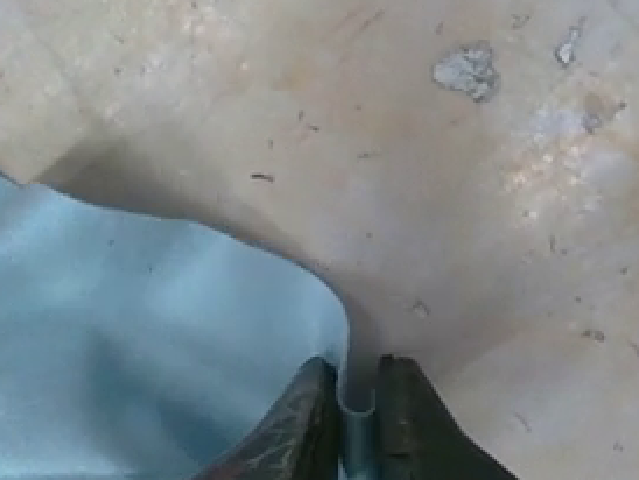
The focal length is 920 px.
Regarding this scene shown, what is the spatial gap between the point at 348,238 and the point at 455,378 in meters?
0.03

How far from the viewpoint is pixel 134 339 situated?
5.69 inches

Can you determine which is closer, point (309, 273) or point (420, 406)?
point (420, 406)

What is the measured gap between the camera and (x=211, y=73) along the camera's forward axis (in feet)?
0.44

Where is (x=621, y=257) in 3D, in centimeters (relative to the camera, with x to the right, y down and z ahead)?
(4.7, 0.3, 14.0)

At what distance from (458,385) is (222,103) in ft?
0.20

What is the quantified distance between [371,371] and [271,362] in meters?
0.02

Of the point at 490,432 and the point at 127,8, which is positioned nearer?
the point at 127,8

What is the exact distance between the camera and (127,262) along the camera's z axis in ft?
0.46

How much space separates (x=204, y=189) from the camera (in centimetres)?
14.0

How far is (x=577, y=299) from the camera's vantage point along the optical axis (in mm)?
143

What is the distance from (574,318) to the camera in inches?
5.68

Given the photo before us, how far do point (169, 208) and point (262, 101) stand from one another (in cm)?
2.2

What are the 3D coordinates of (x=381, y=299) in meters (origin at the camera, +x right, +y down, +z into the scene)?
(0.010, 0.009, 0.145)

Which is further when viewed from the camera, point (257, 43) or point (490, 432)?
point (490, 432)

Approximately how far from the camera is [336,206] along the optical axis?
0.14m

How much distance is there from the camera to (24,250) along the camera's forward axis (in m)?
0.14

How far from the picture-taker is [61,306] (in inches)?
5.55

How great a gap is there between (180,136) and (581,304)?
0.221ft

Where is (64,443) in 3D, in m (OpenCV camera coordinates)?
(-0.037, 0.030, 0.136)

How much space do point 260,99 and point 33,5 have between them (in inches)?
1.34
